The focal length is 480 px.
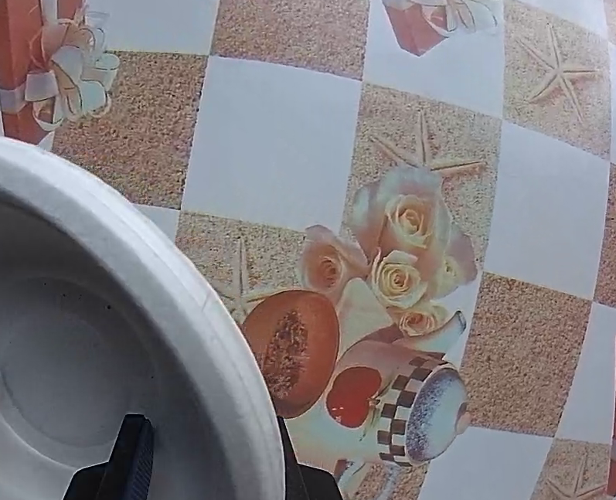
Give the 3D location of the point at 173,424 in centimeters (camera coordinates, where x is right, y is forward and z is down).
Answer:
(-3.2, 10.8, 4.3)

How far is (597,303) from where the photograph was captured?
24.2 centimetres

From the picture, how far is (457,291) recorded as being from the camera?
0.236m

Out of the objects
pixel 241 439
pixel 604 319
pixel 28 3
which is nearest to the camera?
pixel 241 439

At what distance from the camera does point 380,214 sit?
0.234 metres

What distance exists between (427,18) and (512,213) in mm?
110

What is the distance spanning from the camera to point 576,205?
9.47 inches

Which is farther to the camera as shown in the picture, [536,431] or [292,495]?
[536,431]

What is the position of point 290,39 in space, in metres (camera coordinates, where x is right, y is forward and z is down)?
(-0.004, 0.226, -0.107)

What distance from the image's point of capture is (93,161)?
0.219m

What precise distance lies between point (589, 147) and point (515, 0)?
0.298 ft

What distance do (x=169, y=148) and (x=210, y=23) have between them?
7.0cm

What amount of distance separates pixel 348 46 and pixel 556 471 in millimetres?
266

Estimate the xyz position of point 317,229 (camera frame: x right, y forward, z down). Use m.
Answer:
(0.005, 0.231, -0.010)

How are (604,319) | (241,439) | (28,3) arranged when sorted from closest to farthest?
(241,439) → (28,3) → (604,319)

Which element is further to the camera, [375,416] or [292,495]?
[375,416]

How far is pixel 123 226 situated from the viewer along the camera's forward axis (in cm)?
6.4

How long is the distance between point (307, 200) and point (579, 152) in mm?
162

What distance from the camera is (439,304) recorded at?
0.235m

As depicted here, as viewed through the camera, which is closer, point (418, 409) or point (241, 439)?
point (241, 439)

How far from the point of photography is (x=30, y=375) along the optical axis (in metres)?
0.113

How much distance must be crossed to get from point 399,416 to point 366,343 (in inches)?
1.68

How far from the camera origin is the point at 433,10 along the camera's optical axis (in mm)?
229
